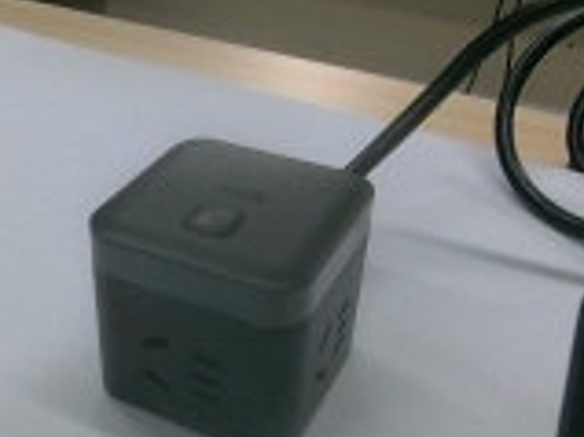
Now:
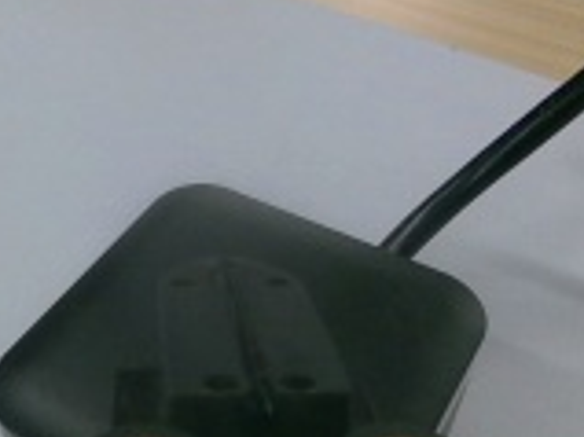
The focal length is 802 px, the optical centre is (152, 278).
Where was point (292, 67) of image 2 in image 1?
[241, 126]
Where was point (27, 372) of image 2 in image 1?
[118, 216]
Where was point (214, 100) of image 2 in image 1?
hidden
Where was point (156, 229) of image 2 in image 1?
[182, 157]
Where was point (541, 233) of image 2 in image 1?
[421, 215]
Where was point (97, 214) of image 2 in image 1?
hidden
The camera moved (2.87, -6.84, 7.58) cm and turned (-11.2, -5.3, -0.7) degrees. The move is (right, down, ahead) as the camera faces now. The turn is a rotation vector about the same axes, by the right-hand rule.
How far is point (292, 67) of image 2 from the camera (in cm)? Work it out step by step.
Same point in image 1: (241, 126)
Lens distortion: small
With the camera's turn undone = (241, 126) rotated by (11.2, 5.3, 0.7) degrees = (328, -47)
Disparity in y = -47 − 67 = -114 px
Pixels from centre = -47 − 278 = -325 px
Depth = (focal length × move down − pixels from centre × move ahead) / disparity = (802 × (-6.84) − (-325) × 7.58) / (-114) = (-5485.68 − (-2463.5)) / (-114) = -3022.18 / (-114) = 26.5 cm
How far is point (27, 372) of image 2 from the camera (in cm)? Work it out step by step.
Same point in image 1: (118, 216)
Lens distortion: small
With the camera's turn undone = (118, 216) rotated by (11.2, 5.3, 0.7) degrees = (194, 54)
Disparity in y = 54 − 372 = -318 px
Pixels from centre = 54 − 278 = -224 px
Depth = (focal length × move down − pixels from centre × move ahead) / disparity = (802 × (-6.84) − (-224) × 7.58) / (-318) = (-5485.68 − (-1697.92)) / (-318) = -3787.76 / (-318) = 11.9 cm
